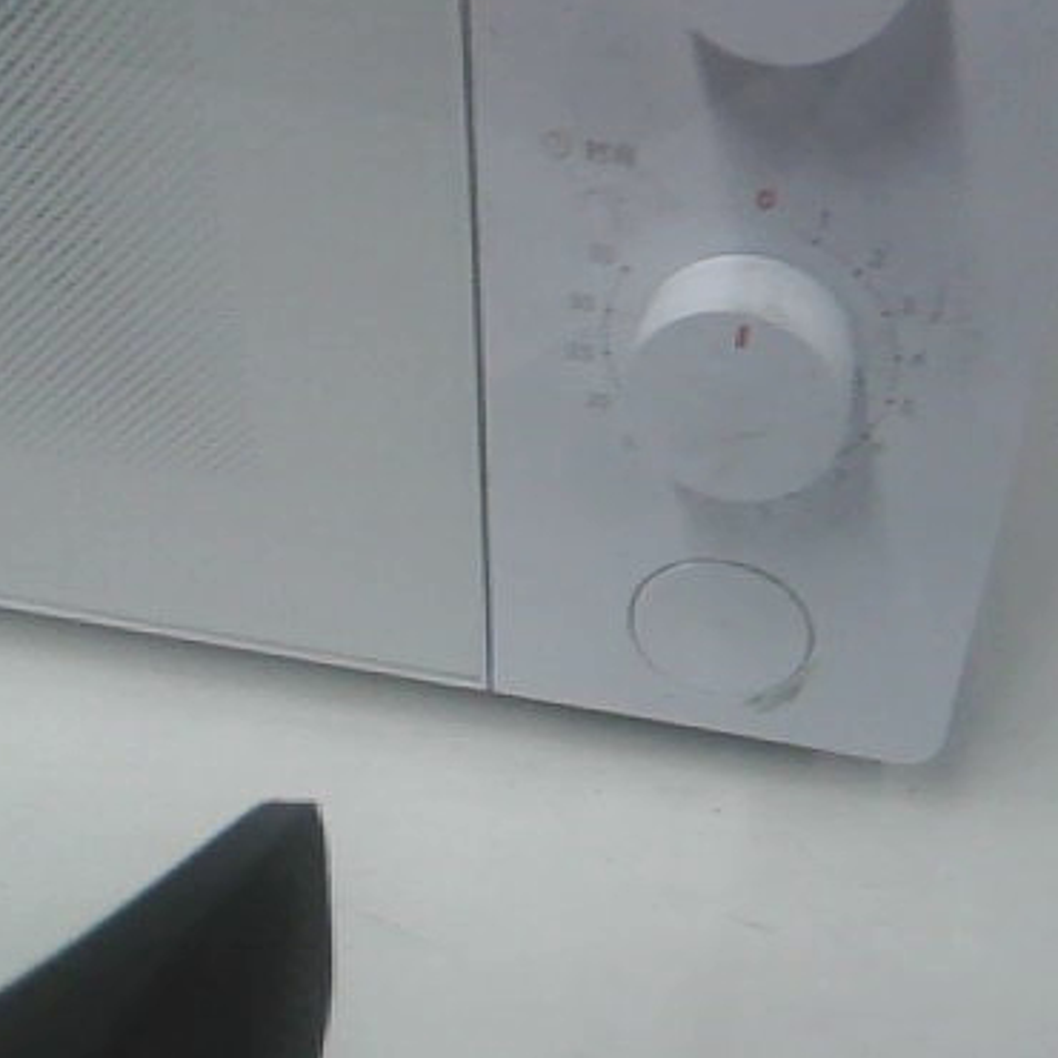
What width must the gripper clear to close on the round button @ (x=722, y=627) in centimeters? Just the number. 3.6
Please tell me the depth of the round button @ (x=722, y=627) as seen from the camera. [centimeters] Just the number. 27.3
